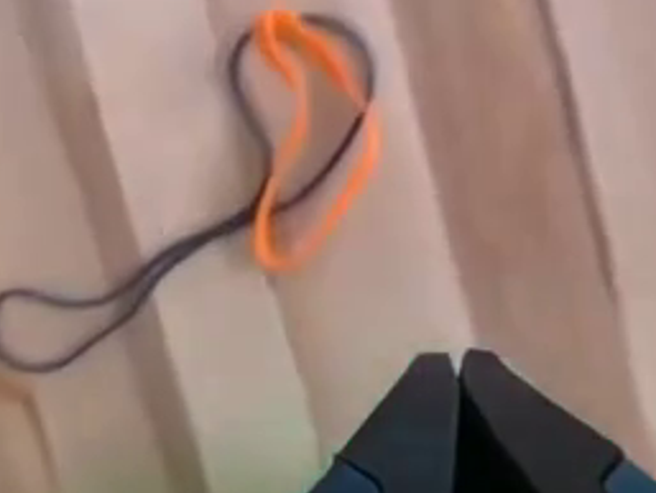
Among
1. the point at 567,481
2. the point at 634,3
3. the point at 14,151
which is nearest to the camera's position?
the point at 567,481

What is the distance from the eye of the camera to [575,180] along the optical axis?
0.231 meters

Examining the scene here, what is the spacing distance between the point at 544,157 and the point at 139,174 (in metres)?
0.116

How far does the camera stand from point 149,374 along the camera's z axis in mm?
252

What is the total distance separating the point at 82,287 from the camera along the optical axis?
0.250m

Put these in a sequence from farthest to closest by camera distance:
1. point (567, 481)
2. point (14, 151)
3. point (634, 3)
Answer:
1. point (14, 151)
2. point (634, 3)
3. point (567, 481)

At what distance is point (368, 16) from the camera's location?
230 millimetres

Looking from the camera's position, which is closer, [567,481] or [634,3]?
[567,481]

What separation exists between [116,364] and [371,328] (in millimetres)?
77

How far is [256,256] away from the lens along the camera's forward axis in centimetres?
24.2

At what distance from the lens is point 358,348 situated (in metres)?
0.244

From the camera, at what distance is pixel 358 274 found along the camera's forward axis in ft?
0.790

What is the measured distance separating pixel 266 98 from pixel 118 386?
9.7 centimetres

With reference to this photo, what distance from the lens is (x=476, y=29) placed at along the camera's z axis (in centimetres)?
22.8

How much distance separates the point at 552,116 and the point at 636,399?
8.7 cm

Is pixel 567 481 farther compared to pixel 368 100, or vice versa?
pixel 368 100

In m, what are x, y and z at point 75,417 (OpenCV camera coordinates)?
(-0.076, 0.052, 0.256)

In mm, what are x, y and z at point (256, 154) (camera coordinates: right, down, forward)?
(-20, -26, 239)

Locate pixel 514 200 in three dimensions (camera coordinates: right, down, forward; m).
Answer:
(0.053, -0.013, 0.234)

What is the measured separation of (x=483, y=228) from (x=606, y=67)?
0.056 metres

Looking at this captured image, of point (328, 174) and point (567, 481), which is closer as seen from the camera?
point (567, 481)

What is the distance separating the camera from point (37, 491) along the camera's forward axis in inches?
10.25

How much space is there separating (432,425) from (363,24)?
170 mm
